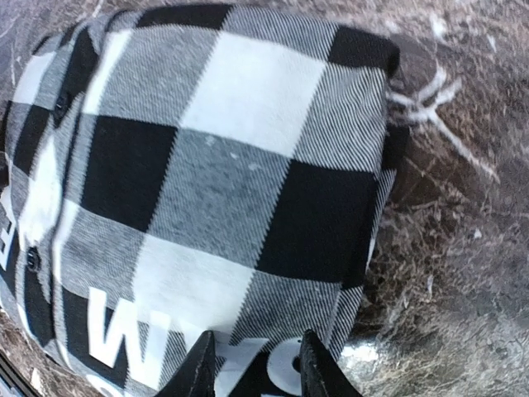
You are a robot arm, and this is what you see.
Going sideways, which direction moves the gripper toward the cloth at pixel x=202, y=153: right or left?
Left

The cloth at pixel x=202, y=153 is the target. Which way does the black button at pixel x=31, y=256 have to move in the image to reach it, right or left?
Right

Should the gripper be moved down or up in the picture so that it moves toward the black button?
Up

Looking from the black button in the image, is the cloth at pixel x=202, y=153 up or down?
Up

